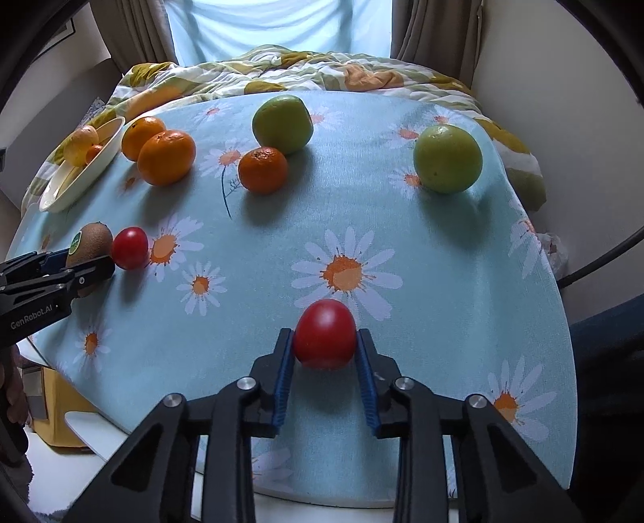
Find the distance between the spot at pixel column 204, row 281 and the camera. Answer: Approx. 14.6 cm.
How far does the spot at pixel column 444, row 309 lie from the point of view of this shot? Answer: Approx. 13.3 cm.
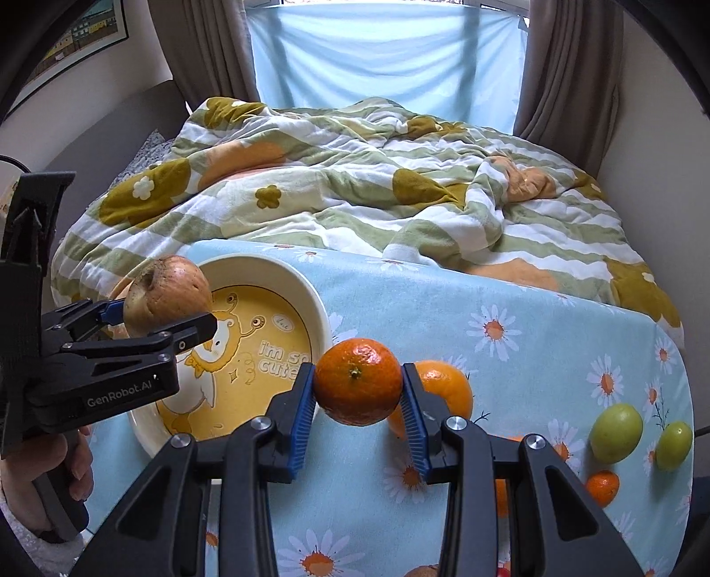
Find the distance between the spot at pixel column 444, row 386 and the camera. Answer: Approx. 15.2 cm.
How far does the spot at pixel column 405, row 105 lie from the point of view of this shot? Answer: Approx. 106.1 cm.
